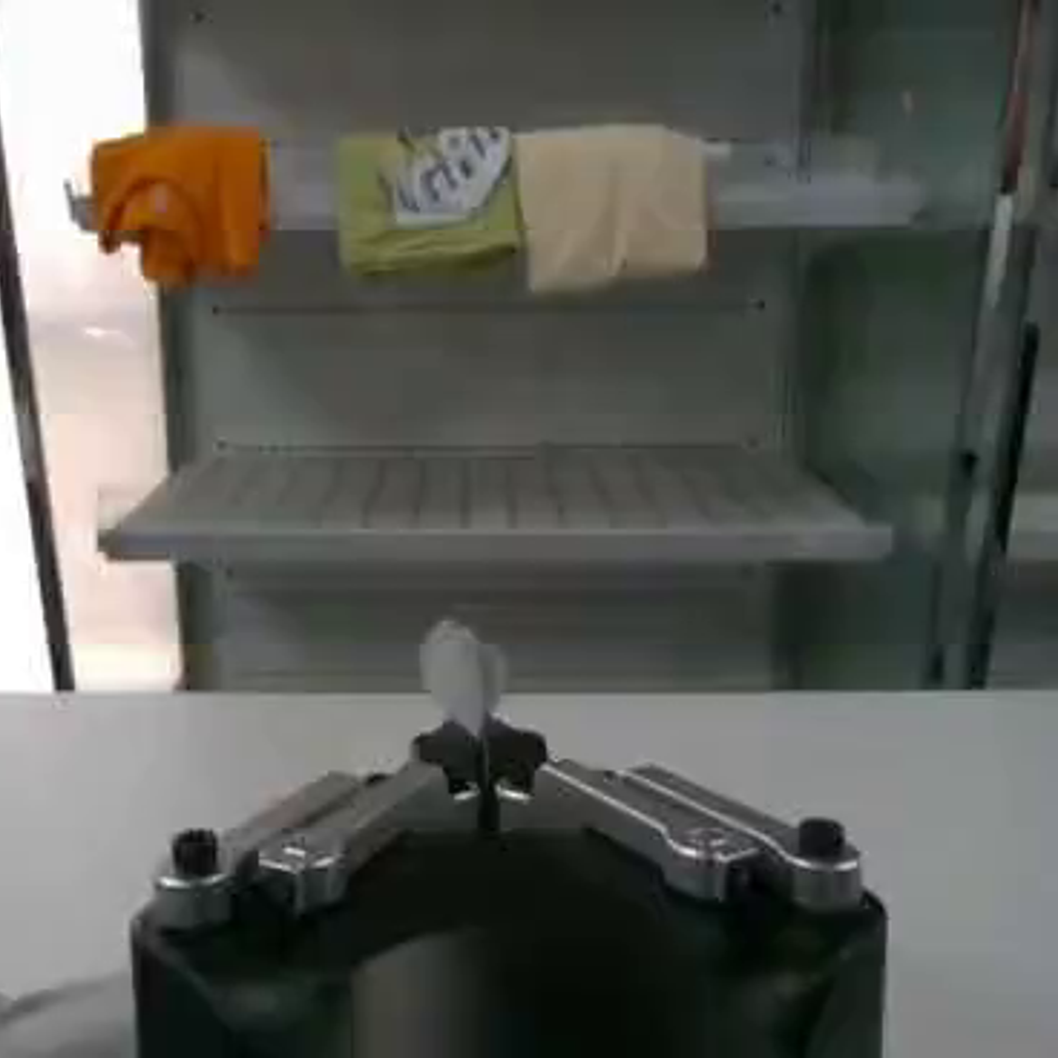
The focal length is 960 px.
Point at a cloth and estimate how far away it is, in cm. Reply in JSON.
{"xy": [610, 176], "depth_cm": 97.1}
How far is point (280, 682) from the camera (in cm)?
153.2
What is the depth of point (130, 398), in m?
1.650
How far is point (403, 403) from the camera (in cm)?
141.9
